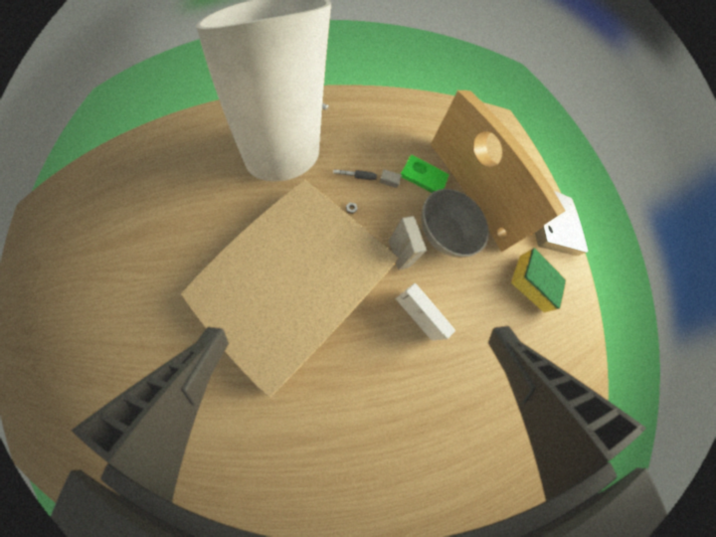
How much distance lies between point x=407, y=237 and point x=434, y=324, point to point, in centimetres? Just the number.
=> 10
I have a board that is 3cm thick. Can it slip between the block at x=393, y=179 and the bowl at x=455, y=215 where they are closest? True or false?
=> True.
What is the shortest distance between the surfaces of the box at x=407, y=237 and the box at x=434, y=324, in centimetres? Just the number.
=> 3
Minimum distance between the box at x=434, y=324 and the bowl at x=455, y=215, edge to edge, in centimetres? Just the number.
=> 6
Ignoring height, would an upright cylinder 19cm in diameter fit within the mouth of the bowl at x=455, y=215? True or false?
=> False.
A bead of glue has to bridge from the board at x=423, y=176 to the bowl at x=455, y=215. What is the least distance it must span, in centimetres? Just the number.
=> 2
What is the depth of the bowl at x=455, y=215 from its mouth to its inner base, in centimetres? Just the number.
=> 3
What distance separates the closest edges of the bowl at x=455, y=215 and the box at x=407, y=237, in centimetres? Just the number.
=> 2
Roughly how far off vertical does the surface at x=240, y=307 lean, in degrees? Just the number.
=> 90
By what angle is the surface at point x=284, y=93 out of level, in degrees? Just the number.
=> 88
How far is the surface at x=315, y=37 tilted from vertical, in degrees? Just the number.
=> 1
